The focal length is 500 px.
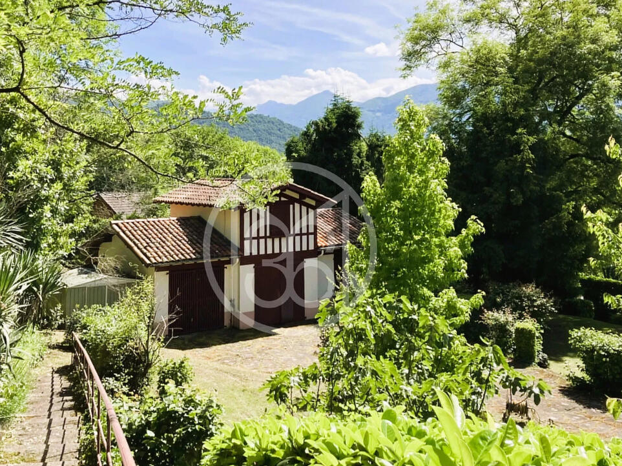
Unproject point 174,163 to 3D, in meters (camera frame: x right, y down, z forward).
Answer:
(-1.87, -0.94, 6.73)

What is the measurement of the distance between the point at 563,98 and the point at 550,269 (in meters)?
7.52

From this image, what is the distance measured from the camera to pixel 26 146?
10.0m

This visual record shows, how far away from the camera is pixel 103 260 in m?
17.7

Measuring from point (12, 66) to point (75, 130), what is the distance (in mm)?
4634

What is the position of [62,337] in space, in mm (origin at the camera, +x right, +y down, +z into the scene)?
(-7411, 3117, 14429)

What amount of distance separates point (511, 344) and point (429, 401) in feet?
48.1

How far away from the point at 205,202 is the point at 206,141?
12.8 metres

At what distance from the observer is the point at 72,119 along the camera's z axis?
48.9ft

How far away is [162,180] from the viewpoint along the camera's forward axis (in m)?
7.39

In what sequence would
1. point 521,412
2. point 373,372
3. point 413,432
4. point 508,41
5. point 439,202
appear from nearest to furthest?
point 413,432, point 373,372, point 521,412, point 439,202, point 508,41

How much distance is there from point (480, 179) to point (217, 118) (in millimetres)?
16933

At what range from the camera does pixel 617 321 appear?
74.8 feet

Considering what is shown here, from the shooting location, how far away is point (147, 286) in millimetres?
14057

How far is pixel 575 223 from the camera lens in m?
21.0

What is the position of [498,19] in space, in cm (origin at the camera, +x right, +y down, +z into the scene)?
(922, -1048, 2520)

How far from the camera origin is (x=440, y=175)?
13.0 metres

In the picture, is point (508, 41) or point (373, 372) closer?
point (373, 372)

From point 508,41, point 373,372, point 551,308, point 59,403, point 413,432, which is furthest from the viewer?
point 508,41

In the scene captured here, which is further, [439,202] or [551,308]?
[551,308]

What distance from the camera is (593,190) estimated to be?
2184 cm

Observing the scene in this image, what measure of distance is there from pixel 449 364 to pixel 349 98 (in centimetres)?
2699

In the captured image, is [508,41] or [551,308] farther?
[508,41]
